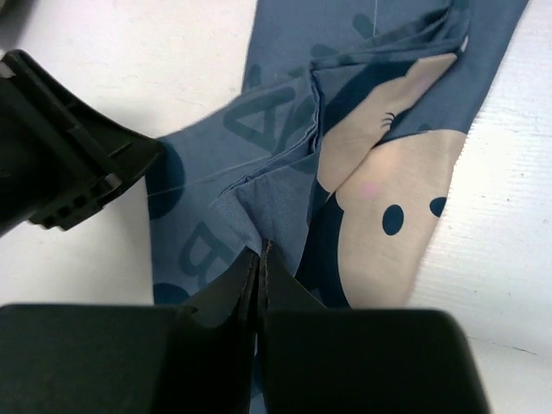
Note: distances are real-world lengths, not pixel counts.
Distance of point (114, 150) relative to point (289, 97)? 13 centimetres
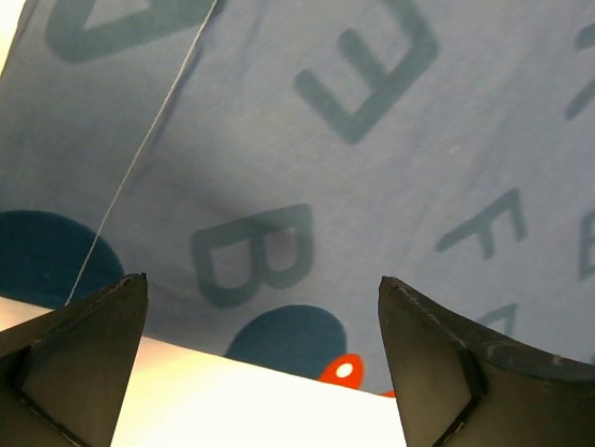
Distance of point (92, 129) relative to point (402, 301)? 12 centimetres
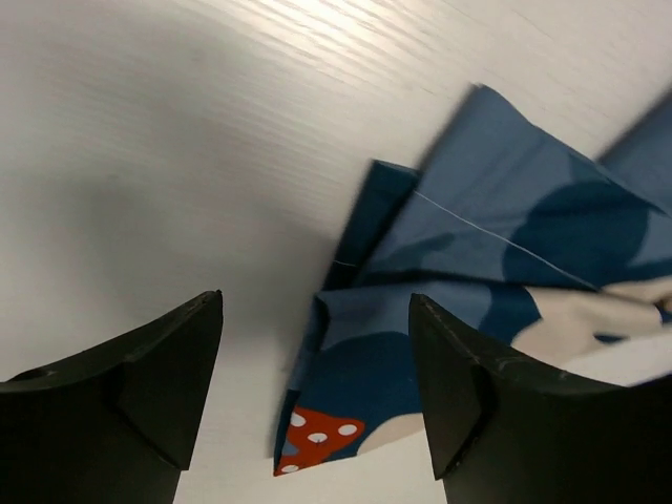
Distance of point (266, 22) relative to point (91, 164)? 8 centimetres
